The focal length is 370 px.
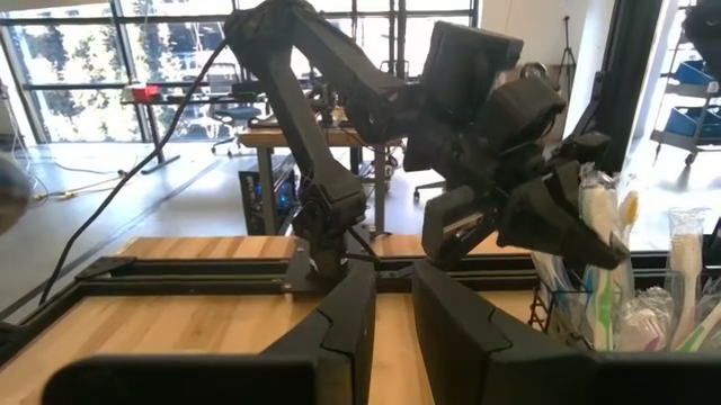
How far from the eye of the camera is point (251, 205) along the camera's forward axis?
7.627 ft

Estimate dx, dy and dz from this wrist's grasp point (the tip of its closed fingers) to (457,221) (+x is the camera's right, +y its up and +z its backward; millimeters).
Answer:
(58, 8, -151)

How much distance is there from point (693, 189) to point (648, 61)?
11.552 feet

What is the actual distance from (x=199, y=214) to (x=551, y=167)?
3054 mm

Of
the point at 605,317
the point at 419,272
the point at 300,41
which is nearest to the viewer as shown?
the point at 419,272

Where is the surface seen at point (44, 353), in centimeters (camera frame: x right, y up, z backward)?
(-37.5, -17.5, -42.6)

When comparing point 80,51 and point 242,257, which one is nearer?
point 242,257

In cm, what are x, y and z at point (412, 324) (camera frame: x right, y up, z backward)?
(6.3, -15.1, -46.3)

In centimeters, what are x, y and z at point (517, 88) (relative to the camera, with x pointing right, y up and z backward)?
(11.0, 8.4, -25.9)

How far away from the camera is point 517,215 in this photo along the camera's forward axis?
26.6 cm

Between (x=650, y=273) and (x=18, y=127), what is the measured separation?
591.1cm

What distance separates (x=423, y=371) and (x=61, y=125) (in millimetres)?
5556

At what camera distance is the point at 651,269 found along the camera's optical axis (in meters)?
0.533

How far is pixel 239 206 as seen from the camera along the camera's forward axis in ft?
10.192

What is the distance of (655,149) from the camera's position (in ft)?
12.187

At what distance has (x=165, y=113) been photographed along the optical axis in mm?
4117

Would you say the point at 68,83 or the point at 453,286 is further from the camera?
the point at 68,83

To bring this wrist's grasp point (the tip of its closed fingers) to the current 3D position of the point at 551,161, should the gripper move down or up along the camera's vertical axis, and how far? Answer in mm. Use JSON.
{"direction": "up", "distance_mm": 55}

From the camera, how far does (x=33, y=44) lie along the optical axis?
405.0cm

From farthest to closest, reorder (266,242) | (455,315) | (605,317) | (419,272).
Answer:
1. (266,242)
2. (605,317)
3. (419,272)
4. (455,315)

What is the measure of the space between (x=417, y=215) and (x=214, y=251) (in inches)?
91.19

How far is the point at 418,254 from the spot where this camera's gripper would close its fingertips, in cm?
52.8

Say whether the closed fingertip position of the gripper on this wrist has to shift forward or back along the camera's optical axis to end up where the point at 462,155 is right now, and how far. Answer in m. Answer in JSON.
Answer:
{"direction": "forward", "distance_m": 0.197}

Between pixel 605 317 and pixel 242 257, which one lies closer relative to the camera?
pixel 605 317

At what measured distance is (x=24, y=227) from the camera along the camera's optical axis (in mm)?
2868

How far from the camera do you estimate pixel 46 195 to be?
11.063ft

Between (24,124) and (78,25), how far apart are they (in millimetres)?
1385
